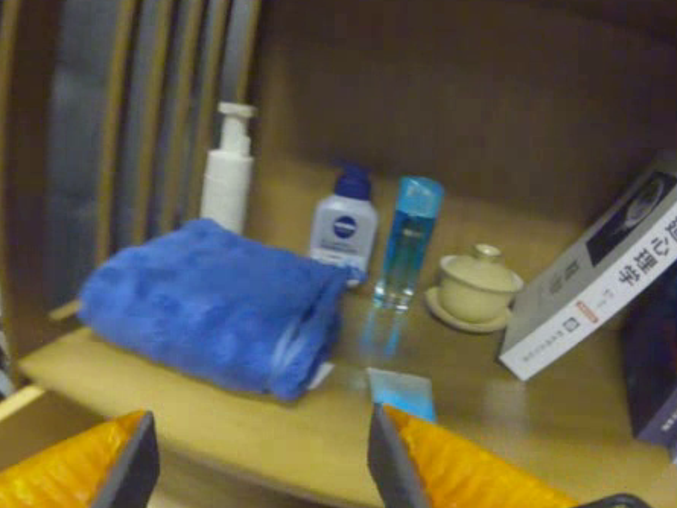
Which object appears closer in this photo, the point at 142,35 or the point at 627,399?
the point at 142,35

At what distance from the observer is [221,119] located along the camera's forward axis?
440 mm

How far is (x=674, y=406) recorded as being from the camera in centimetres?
28.3

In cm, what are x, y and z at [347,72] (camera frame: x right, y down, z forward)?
(1.3, -21.3, 48.1)

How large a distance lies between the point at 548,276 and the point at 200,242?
0.331 meters

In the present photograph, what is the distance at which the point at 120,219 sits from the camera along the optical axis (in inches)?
13.71

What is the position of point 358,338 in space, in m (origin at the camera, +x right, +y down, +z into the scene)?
(0.017, 0.079, 0.402)

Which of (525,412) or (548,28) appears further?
(548,28)

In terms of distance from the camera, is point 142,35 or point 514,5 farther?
point 514,5

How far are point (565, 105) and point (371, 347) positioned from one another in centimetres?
32.7

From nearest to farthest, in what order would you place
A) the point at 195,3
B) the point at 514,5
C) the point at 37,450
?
the point at 37,450, the point at 195,3, the point at 514,5

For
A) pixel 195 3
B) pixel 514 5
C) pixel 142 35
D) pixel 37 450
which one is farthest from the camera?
pixel 514 5

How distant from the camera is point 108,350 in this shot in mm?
307

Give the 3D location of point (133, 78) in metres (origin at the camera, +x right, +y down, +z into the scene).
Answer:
(-0.142, -0.142, 0.309)

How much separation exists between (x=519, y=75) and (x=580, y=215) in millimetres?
173

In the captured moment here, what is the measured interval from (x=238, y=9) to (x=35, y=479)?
49.9 cm

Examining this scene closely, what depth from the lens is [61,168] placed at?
0.548 m

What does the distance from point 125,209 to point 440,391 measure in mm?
280

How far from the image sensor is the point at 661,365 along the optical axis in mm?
328

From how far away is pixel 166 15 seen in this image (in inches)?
12.54

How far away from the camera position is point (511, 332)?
41.5 cm

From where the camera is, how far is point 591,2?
0.350m

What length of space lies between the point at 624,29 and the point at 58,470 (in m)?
0.563
